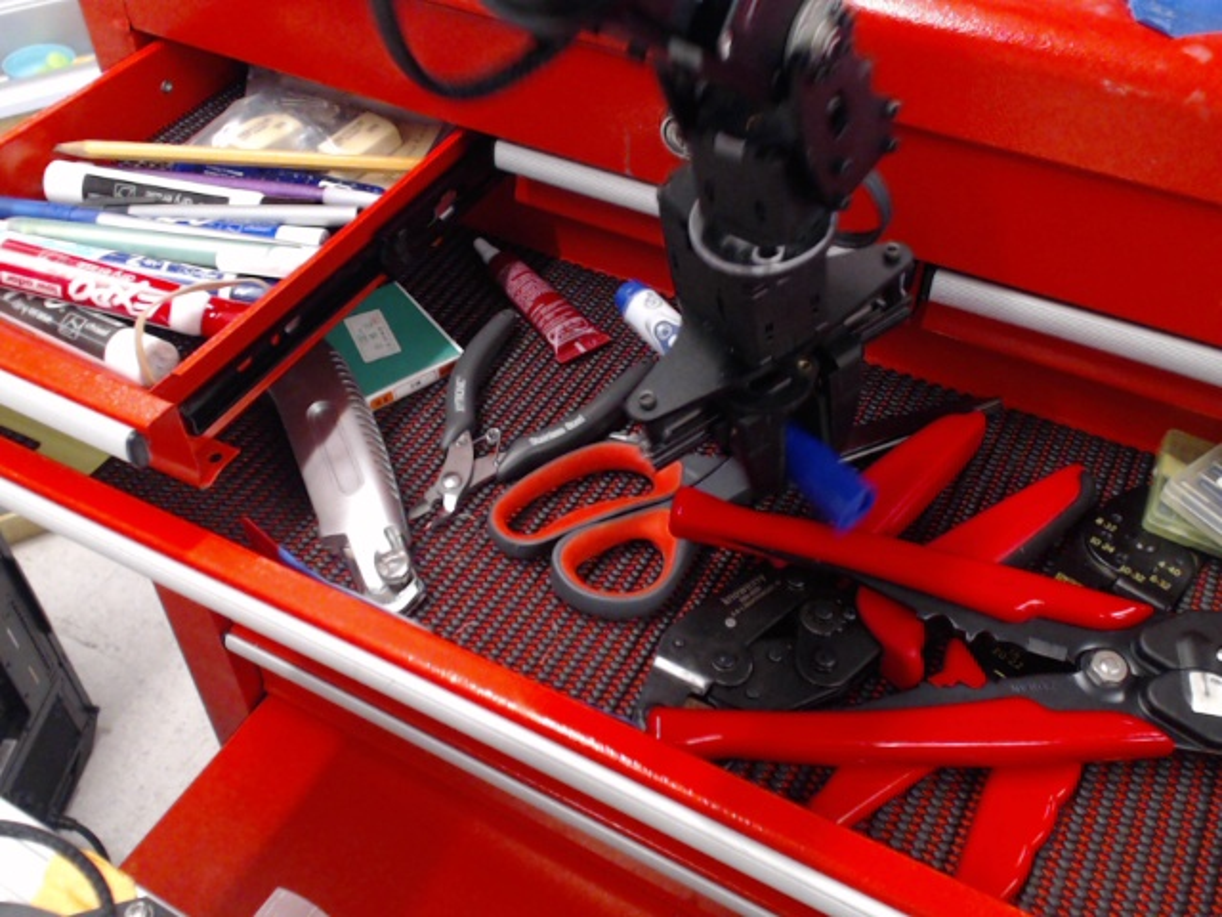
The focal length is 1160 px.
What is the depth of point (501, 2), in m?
0.20
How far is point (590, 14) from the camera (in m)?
0.19
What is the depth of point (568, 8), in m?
0.19
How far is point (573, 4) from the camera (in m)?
0.19
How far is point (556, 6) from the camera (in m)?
0.19
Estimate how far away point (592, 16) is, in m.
0.19
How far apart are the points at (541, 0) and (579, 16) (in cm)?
0.7
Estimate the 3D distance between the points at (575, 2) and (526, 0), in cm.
1.0
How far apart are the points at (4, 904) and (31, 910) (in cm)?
0.6
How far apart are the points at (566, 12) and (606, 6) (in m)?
0.007
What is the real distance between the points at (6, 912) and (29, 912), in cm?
0.5
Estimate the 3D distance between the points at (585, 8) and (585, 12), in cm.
0.1
